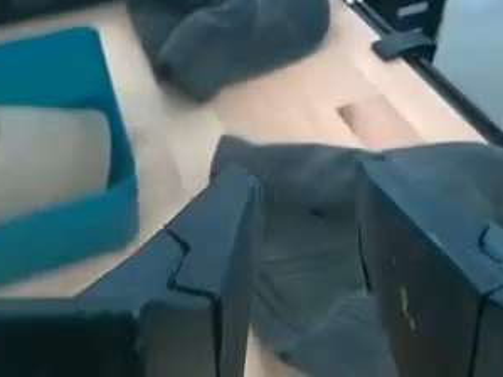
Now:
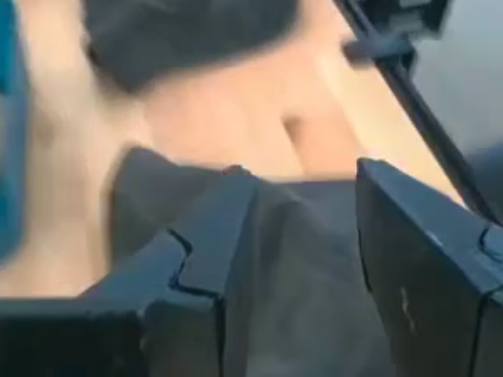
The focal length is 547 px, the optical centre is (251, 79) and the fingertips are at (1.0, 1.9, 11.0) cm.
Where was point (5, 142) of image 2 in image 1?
[112, 146]
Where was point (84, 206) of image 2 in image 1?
[182, 192]
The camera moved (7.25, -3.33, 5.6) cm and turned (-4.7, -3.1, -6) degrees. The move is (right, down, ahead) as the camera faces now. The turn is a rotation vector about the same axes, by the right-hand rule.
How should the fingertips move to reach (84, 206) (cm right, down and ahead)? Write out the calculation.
In image 1: (182, 192)
Lens distortion: small
Without the rotation = (182, 192) rotated by (4.7, 3.1, 6) degrees = (204, 139)
Shift in x = 204 - 84 = 120 px
Pixels from centre = 204 - 251 = -47 px
Depth = (focal length · move right - pixels from centre · move ahead) / shift = (547 · 7.25 - (-47) · 5.6) / 120 = (3965.75 - (-263.2)) / 120 = 4228.95 / 120 = 35.2 cm
Right of the camera = (x - centre x) · depth / focal length = (84 - 251) · 35.2 / 547 = -10.7 cm
Down from the camera = (y - centre y) · depth / focal length = (206 - 79) · 35.2 / 547 = 8.2 cm
From the fingertips = (right, down, depth) - fingertips = (-10.7, 8.2, 35.2) - (1.0, 1.9, 11.0) = (-11.7, 6.3, 24.2) cm
Between the fingers? no
